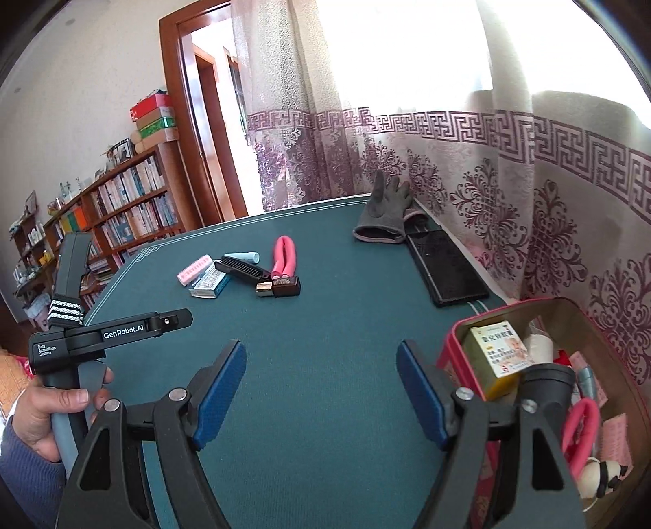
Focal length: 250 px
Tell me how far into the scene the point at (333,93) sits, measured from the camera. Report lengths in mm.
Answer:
497 millimeters
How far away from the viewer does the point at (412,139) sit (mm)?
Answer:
462 millimeters
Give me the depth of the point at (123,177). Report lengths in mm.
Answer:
1143 millimeters
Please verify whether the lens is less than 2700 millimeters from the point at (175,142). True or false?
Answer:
true
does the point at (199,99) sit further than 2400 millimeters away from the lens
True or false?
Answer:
false
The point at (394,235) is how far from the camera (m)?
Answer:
0.396 meters
